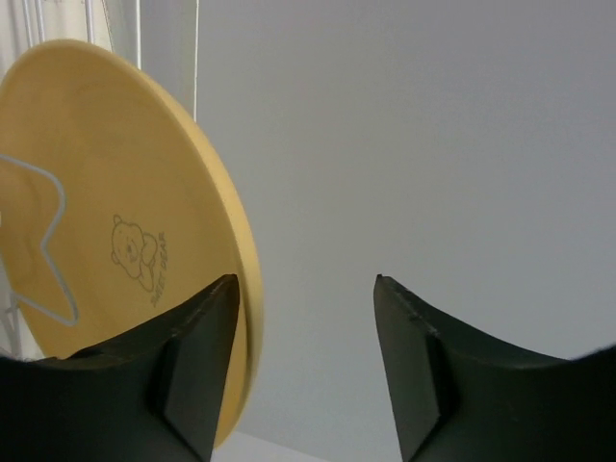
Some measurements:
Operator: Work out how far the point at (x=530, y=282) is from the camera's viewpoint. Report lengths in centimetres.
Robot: 30.9 centimetres
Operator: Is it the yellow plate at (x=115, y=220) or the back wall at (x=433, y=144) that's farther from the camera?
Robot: the back wall
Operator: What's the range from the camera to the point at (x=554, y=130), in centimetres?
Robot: 25.3 centimetres
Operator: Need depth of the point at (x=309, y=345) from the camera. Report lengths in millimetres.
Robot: 433 millimetres
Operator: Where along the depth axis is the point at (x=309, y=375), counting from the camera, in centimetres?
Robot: 46.0 centimetres
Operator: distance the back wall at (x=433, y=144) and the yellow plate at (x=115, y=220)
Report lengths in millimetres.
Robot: 223 millimetres
